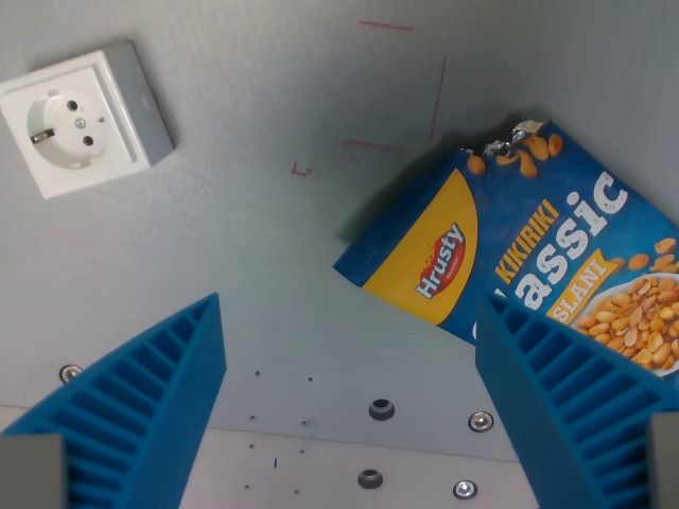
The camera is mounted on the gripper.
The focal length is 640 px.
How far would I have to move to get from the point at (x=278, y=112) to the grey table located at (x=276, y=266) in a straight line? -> Just about 3.8 inches.
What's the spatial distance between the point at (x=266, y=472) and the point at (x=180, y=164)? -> Best guess: 9.1 inches.
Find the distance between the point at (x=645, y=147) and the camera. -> 14.9 inches.
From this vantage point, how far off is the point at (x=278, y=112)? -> I'd estimate 14.6 inches.
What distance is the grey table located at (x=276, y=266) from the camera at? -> I'd estimate 16.1 inches.
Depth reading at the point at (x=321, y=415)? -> 17.8 inches, roughly.
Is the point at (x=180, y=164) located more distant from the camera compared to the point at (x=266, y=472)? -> No.
